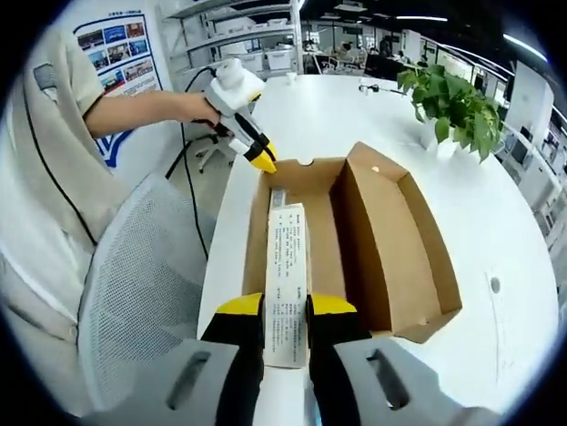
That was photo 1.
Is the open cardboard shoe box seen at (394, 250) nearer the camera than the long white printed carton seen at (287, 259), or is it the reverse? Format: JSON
{"value": "long white printed carton"}
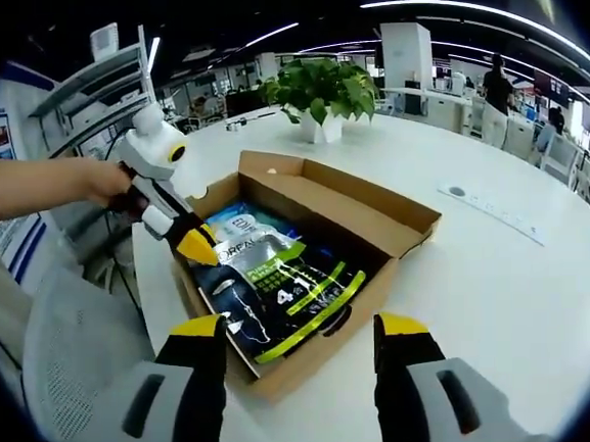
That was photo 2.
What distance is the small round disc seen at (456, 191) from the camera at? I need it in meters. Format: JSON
{"value_m": 0.373}
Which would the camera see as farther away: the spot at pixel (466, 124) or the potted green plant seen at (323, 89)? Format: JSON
{"value": "spot at pixel (466, 124)"}
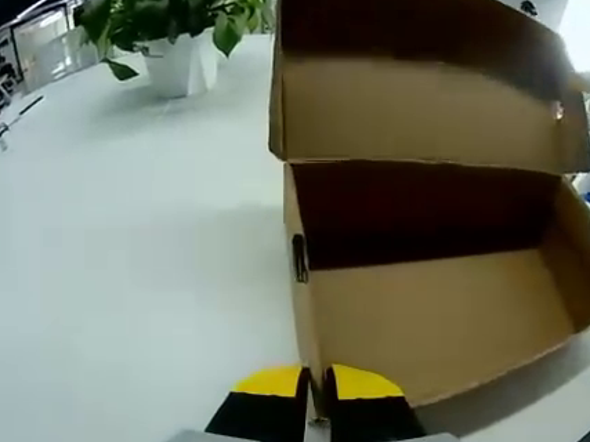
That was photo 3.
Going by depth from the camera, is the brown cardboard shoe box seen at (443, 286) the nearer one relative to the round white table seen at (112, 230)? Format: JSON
{"value": true}
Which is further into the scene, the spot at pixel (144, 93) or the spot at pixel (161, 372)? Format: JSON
{"value": "spot at pixel (144, 93)"}
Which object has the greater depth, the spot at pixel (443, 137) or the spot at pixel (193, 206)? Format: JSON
{"value": "spot at pixel (193, 206)"}
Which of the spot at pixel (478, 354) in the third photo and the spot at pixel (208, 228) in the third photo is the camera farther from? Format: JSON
{"value": "spot at pixel (208, 228) in the third photo"}
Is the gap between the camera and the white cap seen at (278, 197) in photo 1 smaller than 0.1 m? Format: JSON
{"value": false}
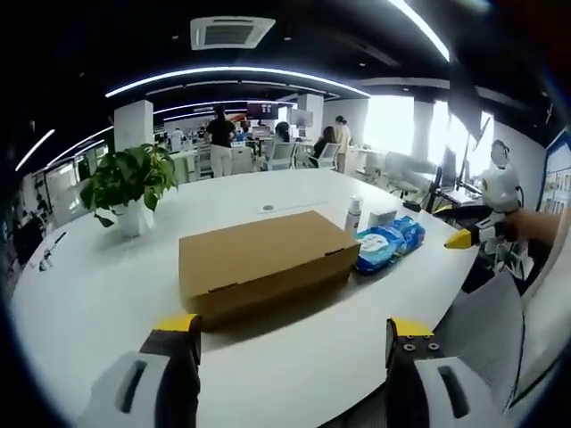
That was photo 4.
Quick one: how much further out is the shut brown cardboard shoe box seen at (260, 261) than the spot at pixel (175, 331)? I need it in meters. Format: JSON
{"value_m": 0.194}
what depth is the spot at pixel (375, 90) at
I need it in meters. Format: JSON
{"value_m": 3.665}
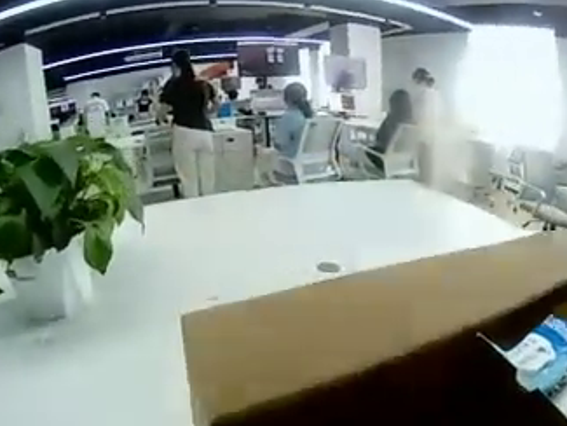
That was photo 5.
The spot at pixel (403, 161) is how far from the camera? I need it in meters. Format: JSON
{"value_m": 3.101}
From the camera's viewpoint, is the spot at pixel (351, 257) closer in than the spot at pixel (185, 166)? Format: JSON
{"value": true}
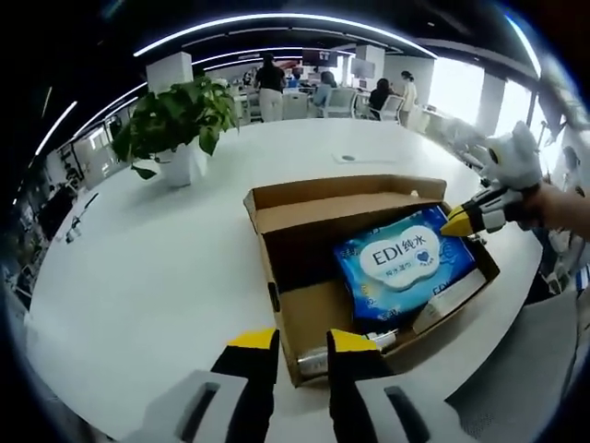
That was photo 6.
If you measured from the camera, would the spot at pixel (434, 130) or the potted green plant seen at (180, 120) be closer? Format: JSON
{"value": "potted green plant seen at (180, 120)"}
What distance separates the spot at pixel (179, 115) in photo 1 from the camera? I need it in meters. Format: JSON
{"value_m": 0.246}
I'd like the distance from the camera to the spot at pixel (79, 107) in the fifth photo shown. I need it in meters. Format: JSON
{"value_m": 5.432}
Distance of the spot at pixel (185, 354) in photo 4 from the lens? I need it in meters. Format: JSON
{"value_m": 0.061}
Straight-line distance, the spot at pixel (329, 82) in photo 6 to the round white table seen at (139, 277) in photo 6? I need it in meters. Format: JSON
{"value_m": 2.893}
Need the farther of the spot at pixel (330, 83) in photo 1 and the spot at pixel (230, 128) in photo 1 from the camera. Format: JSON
{"value": "spot at pixel (330, 83) in photo 1"}
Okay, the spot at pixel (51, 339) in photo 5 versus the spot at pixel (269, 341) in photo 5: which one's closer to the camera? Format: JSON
{"value": "spot at pixel (269, 341) in photo 5"}
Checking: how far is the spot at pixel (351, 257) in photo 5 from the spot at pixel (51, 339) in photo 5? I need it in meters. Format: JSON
{"value_m": 0.558}
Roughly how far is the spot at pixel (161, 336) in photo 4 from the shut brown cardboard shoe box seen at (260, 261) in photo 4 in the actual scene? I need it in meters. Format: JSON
{"value_m": 0.203}
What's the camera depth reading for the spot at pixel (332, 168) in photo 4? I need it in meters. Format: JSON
{"value_m": 3.092}
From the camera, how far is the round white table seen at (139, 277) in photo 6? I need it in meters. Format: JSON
{"value_m": 0.259}
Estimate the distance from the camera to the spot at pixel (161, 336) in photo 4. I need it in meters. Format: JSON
{"value_m": 0.067}
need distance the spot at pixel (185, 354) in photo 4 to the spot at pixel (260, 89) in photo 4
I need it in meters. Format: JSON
{"value_m": 6.491}
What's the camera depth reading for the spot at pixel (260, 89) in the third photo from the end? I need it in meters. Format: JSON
{"value_m": 4.571}
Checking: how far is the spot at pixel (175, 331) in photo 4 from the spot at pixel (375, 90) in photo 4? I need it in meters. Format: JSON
{"value_m": 5.774}
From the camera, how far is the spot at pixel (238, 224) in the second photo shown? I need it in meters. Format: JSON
{"value_m": 0.324}
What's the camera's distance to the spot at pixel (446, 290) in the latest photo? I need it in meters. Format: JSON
{"value_m": 0.180}
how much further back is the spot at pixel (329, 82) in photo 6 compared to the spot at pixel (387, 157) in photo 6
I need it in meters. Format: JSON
{"value_m": 1.409}
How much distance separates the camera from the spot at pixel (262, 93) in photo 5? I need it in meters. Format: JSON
{"value_m": 3.368}
